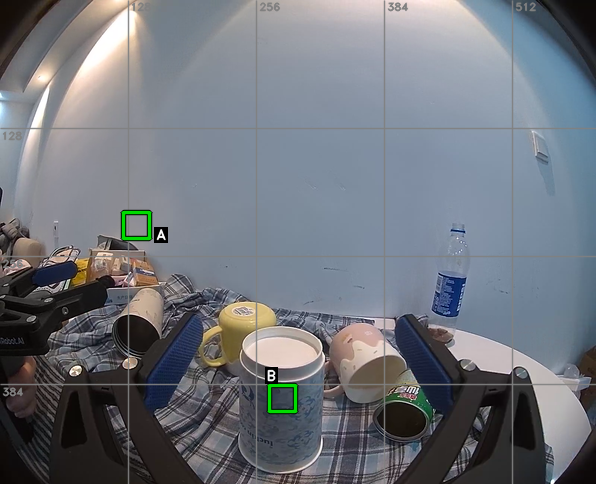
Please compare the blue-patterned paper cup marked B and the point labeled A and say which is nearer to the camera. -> The blue-patterned paper cup marked B.
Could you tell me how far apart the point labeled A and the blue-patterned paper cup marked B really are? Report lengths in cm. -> ~69.1cm.
